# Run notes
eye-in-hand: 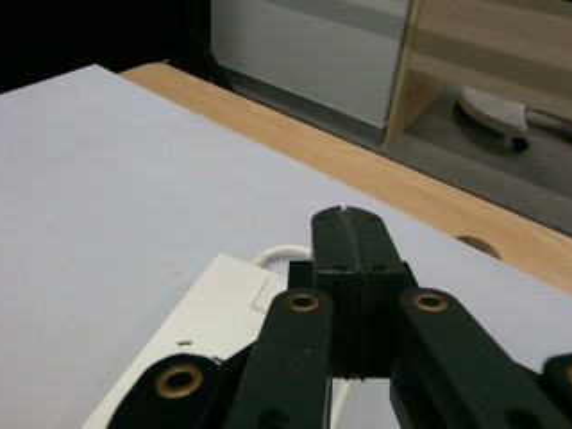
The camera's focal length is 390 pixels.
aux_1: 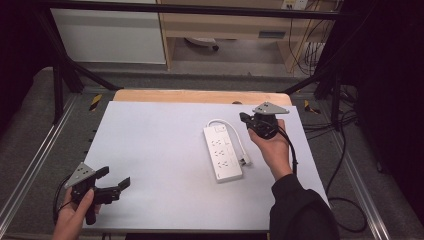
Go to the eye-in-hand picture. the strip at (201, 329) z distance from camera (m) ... 0.23
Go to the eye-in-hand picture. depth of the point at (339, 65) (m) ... 1.50
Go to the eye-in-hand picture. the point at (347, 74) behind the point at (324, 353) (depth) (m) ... 1.44
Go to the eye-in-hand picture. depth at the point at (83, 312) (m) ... 0.27
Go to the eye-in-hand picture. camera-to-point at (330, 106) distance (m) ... 1.63
